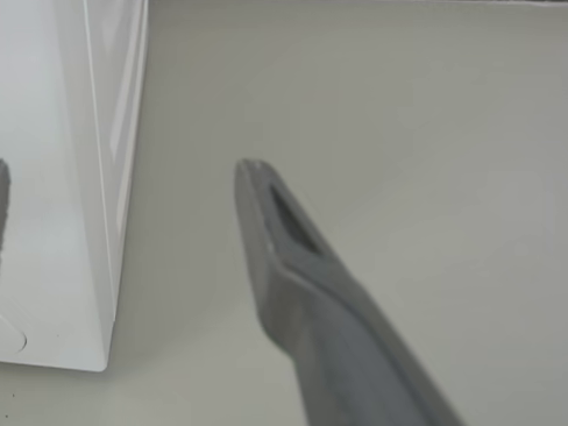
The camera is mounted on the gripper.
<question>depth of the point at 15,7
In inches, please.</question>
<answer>7.0 in</answer>
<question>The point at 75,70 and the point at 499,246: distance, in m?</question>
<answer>0.504 m</answer>
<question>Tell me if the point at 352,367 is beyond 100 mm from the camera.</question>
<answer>No</answer>
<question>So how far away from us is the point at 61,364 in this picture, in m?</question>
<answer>0.440 m</answer>
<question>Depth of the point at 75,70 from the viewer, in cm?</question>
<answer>22.7 cm</answer>
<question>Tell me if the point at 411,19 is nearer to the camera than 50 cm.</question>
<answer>No</answer>
